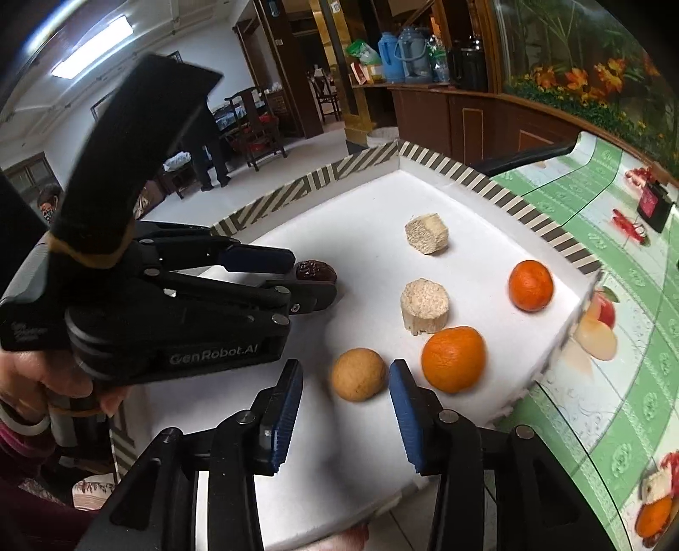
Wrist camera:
Input: closest to cam between the tan round fruit at (358, 375) and the dark red date at (316, 271)?
A. the tan round fruit B. the dark red date
Output: A
Input: Does the camera see the spot at pixel (554, 270) from a shorter distance than the spot at pixel (397, 512)?
A. Yes B. No
Output: B
Input: Checking: how far is the spot at pixel (511, 291) from my camera right now?
A. 138 millimeters B. 36 millimeters C. 71 millimeters D. 270 millimeters
Output: A
Input: Measure how far the tan round fruit at (358, 375) and the dark red date at (316, 271) are from each other.
A. 26 millimeters B. 45 millimeters C. 79 millimeters
Output: C
Input: dist the spot at pixel (397, 512) to the spot at pixel (554, 270)?
A. 185 millimeters B. 323 millimeters C. 565 millimeters D. 987 millimeters
Output: A
Input: Which sits in front relative to the camera, the spot at pixel (410, 255) or the spot at pixel (347, 488)?
A. the spot at pixel (410, 255) B. the spot at pixel (347, 488)
Output: B
Input: The spot at pixel (200, 260) and the spot at pixel (410, 255): distance?
A. 251 millimeters B. 445 millimeters C. 142 millimeters D. 80 millimeters
Output: C
Input: Tell me the distance between the spot at pixel (347, 488) and the spot at pixel (160, 174).
A. 9278 millimeters B. 4306 millimeters
Output: B
